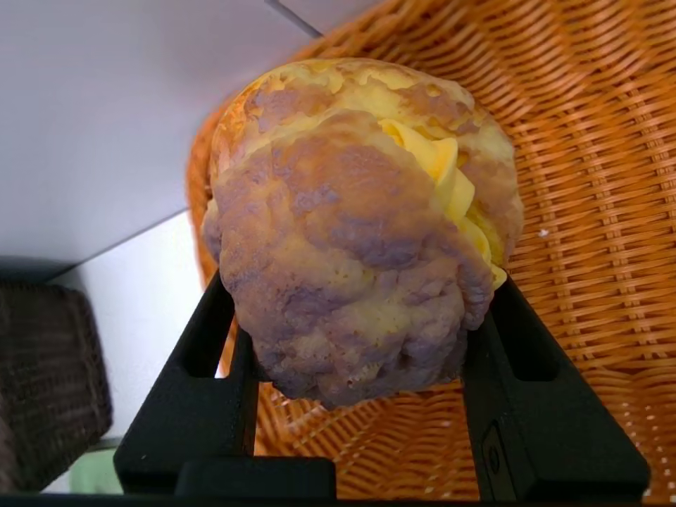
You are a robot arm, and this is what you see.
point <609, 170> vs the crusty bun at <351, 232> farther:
point <609, 170>
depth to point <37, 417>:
316 millimetres
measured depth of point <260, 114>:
97 millimetres
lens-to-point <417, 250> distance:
83 millimetres
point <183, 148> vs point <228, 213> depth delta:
172 millimetres
